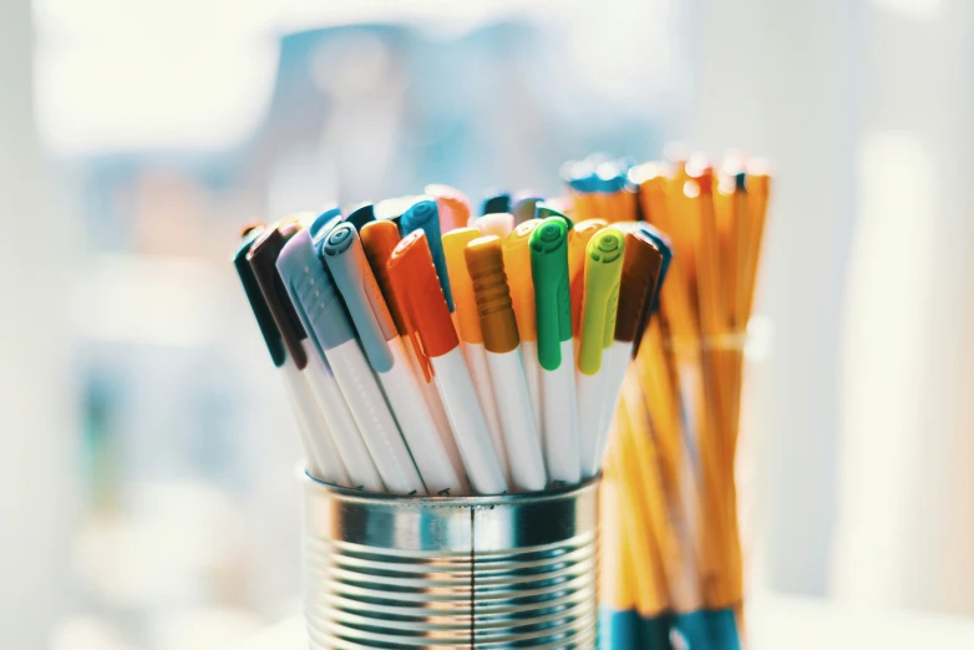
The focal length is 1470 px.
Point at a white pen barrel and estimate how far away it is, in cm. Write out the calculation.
Location: (374, 419)
Opposite edges: (339, 345), (410, 493)
Apparent span = √((410 - 339)² + (493 - 345)²) = 164 px
Real span ≈ 4.2 cm
Depth = focal length · real span / apparent span = 1470 · 4.2 / 164 = 37.6 cm
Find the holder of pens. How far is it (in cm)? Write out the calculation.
Location: (451, 569)
Opposite edges: (304, 567), (595, 572)
Apparent span = √((595 - 304)² + (572 - 567)²) = 291 px
Real span ≈ 7.5 cm
Depth = focal length · real span / apparent span = 1470 · 7.5 / 291 = 37.9 cm
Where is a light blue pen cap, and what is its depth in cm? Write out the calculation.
Location: (360, 293)
Opposite edges: (334, 227), (389, 370)
Apparent span = √((389 - 334)² + (370 - 227)²) = 153 px
Real span ≈ 3.8 cm
Depth = focal length · real span / apparent span = 1470 · 3.8 / 153 = 36.5 cm
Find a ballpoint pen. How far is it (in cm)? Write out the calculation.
Location: (345, 360)
Opposite edges: (295, 235), (402, 492)
Apparent span = √((402 - 295)² + (492 - 235)²) = 278 px
Real span ≈ 7.0 cm
Depth = focal length · real span / apparent span = 1470 · 7.0 / 278 = 37.0 cm
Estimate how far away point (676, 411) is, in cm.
44.6
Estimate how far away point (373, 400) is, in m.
0.375
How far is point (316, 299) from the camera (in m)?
0.368
